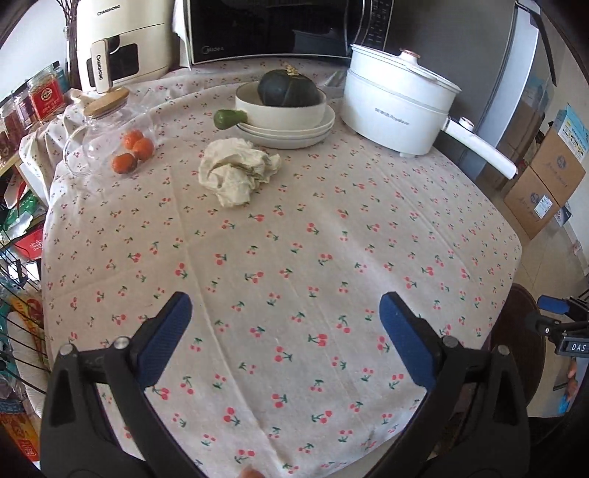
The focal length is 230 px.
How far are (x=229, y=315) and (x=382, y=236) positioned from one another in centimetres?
19.1

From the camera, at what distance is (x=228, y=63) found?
36.7 cm

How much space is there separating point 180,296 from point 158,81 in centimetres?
45.2

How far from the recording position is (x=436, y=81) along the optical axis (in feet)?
0.787

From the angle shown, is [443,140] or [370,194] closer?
[370,194]

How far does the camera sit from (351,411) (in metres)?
0.145

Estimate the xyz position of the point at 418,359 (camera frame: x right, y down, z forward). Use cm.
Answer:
(5.1, 4.9, 6.5)

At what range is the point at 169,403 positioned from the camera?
136mm

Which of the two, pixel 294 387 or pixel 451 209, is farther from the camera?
pixel 451 209

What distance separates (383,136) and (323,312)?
1.065 feet

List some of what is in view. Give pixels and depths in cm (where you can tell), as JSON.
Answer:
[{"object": "glass jar", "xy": [107, 143]}, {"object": "stacked plates", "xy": [294, 134], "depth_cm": 30.3}, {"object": "tabletop", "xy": [331, 257], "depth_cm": 24.1}]

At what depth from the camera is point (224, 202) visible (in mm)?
252

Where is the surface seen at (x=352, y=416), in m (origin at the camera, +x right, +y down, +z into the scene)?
(0.060, 0.162, 0.142)

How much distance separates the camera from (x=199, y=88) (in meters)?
0.376

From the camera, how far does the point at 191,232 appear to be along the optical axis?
0.796ft

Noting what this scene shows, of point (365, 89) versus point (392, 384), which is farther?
point (365, 89)

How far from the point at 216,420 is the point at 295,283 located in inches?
6.02

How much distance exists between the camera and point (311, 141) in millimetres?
330
